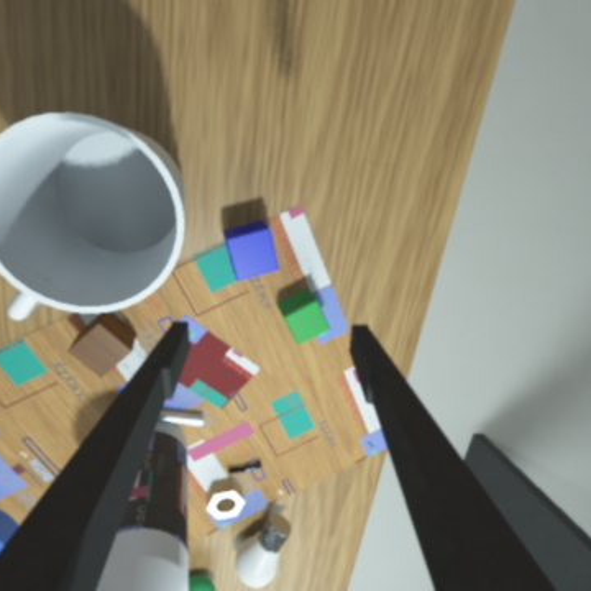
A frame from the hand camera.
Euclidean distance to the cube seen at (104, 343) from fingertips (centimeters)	18
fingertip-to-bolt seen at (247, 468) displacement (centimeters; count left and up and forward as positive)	2, -24, 15
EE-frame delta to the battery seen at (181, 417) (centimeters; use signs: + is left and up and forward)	8, -16, 14
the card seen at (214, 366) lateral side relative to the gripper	left
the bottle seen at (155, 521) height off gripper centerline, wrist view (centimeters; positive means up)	-17
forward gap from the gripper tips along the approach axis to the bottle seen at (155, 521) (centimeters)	4
